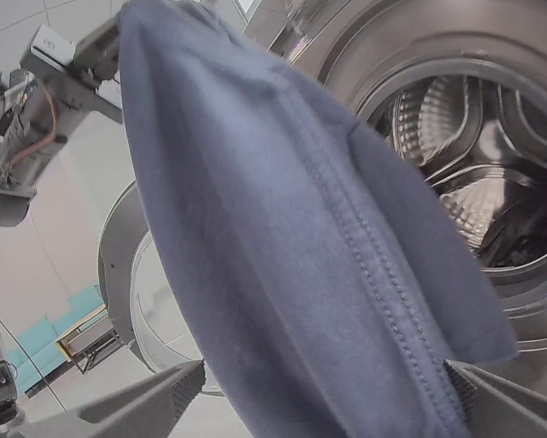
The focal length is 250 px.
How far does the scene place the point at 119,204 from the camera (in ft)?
1.281

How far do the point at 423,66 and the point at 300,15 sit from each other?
16.8cm

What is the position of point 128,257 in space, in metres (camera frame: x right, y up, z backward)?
(-0.245, -0.060, -0.402)

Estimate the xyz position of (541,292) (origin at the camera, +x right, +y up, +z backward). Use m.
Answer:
(0.287, -0.077, -0.172)

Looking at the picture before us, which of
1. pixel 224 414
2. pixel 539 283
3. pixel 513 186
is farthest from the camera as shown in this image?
pixel 224 414

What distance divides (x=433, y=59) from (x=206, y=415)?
1107 millimetres

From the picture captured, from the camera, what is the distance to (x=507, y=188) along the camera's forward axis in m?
0.369

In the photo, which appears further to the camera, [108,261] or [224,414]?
[224,414]

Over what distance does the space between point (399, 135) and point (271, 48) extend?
0.379 m

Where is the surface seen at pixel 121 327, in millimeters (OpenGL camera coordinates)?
(-289, -194, -417)

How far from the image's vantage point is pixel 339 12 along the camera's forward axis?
0.230m

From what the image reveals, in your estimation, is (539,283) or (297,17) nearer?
(539,283)

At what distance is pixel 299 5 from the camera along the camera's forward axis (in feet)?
0.838

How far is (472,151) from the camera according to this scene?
41.1cm

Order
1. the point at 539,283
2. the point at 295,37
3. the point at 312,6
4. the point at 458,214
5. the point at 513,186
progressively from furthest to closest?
1. the point at 458,214
2. the point at 513,186
3. the point at 295,37
4. the point at 312,6
5. the point at 539,283

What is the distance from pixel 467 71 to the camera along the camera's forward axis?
16.4 centimetres

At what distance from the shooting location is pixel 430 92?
0.436 metres

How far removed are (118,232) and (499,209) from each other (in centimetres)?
72.7

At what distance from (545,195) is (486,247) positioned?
137 millimetres

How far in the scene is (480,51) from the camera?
148mm

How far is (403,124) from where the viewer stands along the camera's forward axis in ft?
1.716

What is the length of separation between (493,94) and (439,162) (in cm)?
19.8
